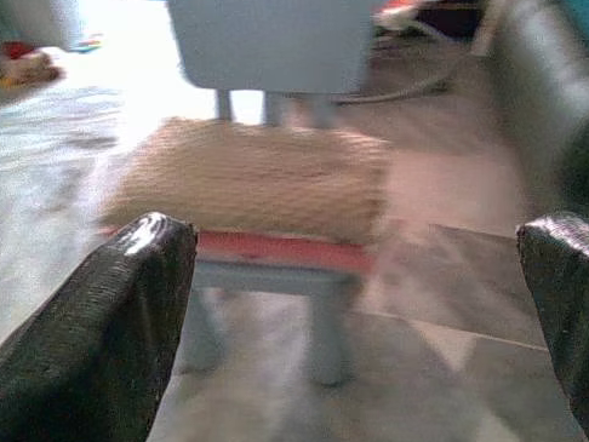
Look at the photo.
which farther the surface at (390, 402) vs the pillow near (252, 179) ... The surface at (390, 402)
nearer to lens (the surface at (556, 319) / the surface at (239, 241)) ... The surface at (556, 319)
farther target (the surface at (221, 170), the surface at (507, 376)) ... The surface at (507, 376)
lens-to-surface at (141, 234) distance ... 86 mm
